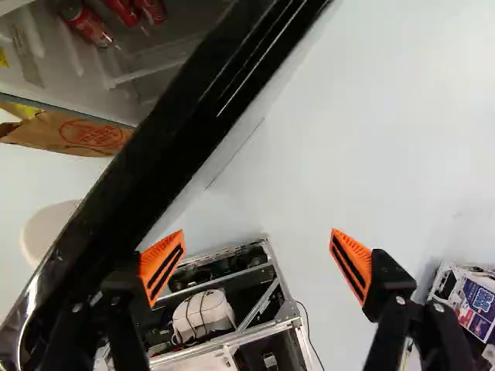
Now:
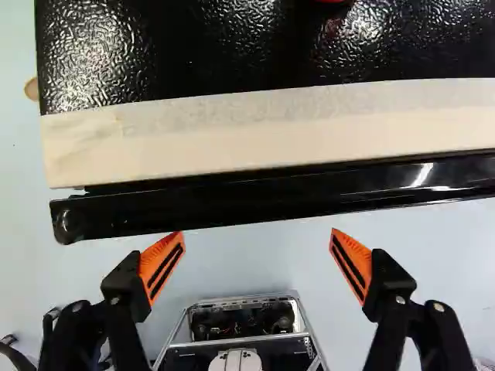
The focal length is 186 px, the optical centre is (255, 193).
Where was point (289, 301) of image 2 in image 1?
[260, 244]
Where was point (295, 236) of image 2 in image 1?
[255, 181]
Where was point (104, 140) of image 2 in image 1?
out of view
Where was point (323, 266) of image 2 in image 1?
[289, 204]
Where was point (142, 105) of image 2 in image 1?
out of view
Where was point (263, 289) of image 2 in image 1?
[235, 239]
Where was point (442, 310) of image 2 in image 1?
on the gripper
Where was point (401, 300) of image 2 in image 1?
on the gripper
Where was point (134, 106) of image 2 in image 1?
out of view
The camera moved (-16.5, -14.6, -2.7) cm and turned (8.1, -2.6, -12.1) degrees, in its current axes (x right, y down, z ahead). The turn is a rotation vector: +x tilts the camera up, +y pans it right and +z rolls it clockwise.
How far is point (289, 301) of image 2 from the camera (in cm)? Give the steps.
In image 1: (260, 244)
Lens distortion: small
With the camera's turn undone = (260, 244) rotated by (-8.1, 2.6, 12.1) degrees = (255, 274)
Parallax in x = 255 − 289 = -34 px
Pixels from centre = 255 − 255 = 0 px
Depth = (focal length × move right − pixels from centre × move ahead) ÷ parallax = (186 × (-16.5) − 0 × (-2.7)) ÷ (-34) = (-3069 − 0) ÷ (-34) = -3069 ÷ (-34) = 90.3 cm
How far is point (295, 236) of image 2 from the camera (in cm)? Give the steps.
In image 1: (255, 181)
Lens distortion: small
With the camera's turn undone = (255, 181) rotated by (-8.1, 2.6, 12.1) degrees = (263, 208)
Parallax in x = 263 − 295 = -32 px
Pixels from centre = 263 − 255 = 8 px
Depth = (focal length × move right − pixels from centre × move ahead) ÷ parallax = (186 × (-16.5) − 8 × (-2.7)) ÷ (-32) = (-3069 − (-21.6)) ÷ (-32) = -3047.4 ÷ (-32) = 95.2 cm
